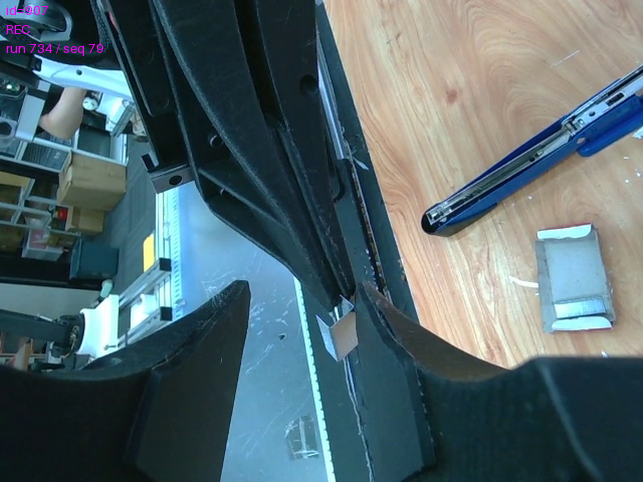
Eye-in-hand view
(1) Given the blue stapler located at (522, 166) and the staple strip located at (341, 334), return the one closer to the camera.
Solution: the staple strip
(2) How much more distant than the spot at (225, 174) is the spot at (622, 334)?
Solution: 4.4in
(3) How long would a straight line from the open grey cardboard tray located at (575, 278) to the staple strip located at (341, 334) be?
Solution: 9.5in
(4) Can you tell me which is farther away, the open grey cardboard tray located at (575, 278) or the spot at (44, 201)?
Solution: the spot at (44, 201)
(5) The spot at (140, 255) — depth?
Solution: 131.6in
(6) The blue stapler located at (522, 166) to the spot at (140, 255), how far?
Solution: 136.8in
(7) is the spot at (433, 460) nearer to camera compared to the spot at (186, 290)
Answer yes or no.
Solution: yes
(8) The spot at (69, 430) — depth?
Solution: 1.8in
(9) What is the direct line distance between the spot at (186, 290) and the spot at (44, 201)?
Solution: 181.6in
